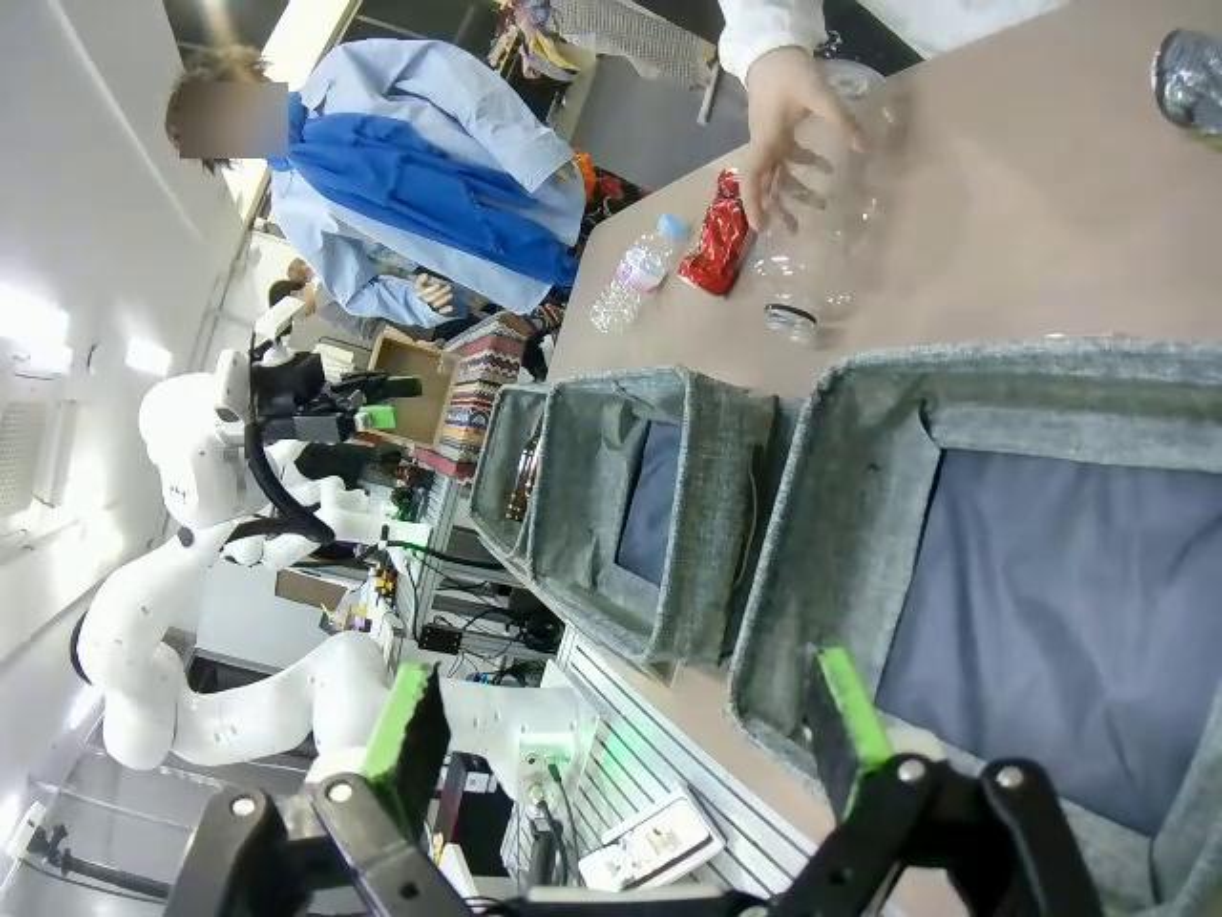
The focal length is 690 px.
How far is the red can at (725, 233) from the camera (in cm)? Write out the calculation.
Physical size ≈ 4.8 cm
Opposite edges: (702, 223), (746, 242)
Apparent size = √((746 − 702)² + (242 − 223)²) = 48 px
Depth = focal length × physical size ÷ apparent size = 690 × 4.8 ÷ 48 = 69.0 cm
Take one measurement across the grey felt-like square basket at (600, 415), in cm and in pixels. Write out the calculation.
Physical size ≈ 21.9 cm
Opposite edges: (616, 650), (668, 370)
Apparent size = √((668 − 616)² + (650 − 370)²) = 285 px
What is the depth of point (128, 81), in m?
2.280
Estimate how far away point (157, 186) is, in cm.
313.6
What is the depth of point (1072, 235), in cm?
31.8
